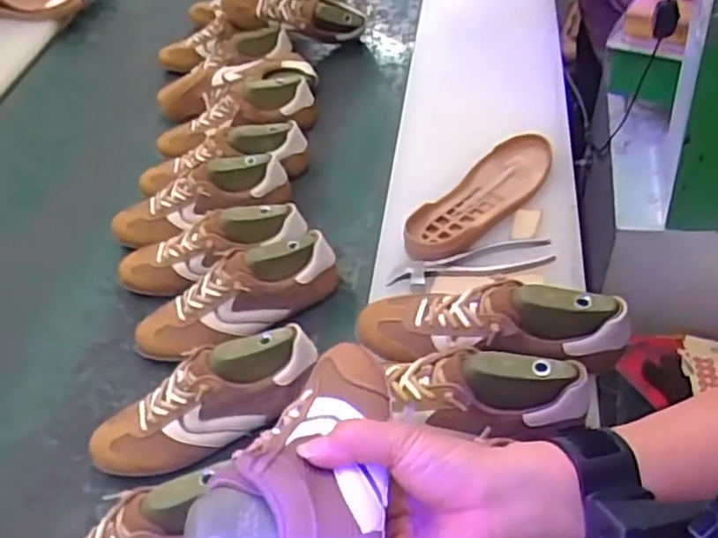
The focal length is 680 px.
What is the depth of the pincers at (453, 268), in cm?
79.0
